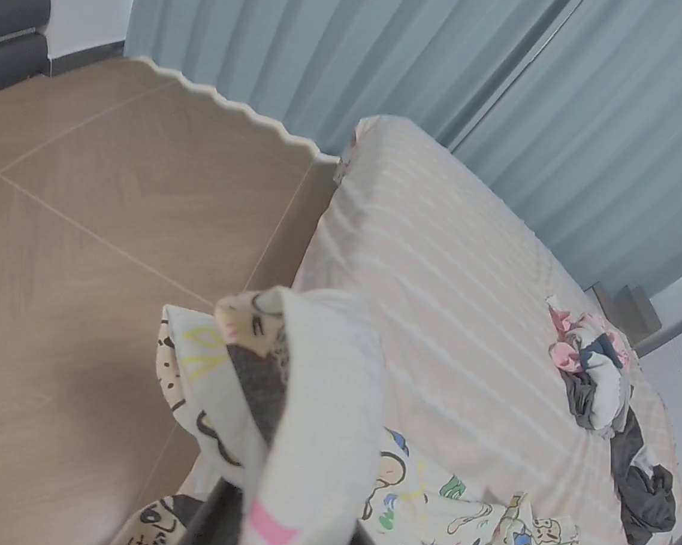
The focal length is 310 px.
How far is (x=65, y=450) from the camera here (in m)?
0.363

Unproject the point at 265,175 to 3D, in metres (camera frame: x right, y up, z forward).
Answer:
(-0.287, 0.384, 1.172)

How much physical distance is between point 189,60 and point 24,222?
3.840 ft

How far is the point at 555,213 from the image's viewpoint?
1472mm

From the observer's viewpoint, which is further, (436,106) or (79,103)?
(436,106)

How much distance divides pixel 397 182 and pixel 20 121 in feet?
4.017

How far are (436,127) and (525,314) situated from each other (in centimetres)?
97.8

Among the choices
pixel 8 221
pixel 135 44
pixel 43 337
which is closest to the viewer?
pixel 43 337

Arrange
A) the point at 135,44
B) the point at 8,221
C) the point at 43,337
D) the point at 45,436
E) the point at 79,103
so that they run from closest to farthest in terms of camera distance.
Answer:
1. the point at 45,436
2. the point at 43,337
3. the point at 8,221
4. the point at 79,103
5. the point at 135,44

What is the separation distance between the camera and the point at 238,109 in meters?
1.390

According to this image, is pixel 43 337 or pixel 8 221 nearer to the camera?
pixel 43 337

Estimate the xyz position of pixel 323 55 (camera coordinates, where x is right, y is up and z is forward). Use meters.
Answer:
(-0.040, 0.937, 1.197)

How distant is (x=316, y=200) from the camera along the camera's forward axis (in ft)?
4.146

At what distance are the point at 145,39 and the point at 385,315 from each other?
1.739 meters

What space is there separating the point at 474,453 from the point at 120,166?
3.653ft

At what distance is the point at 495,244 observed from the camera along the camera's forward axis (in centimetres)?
81.4

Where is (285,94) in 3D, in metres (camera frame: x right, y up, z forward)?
(-0.233, 0.841, 1.339)

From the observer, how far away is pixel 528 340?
607 millimetres

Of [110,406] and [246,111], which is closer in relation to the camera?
[110,406]

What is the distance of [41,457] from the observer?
32.8 cm

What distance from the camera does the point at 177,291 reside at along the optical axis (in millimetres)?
688

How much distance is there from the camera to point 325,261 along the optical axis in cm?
48.9

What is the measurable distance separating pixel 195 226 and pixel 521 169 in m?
1.421
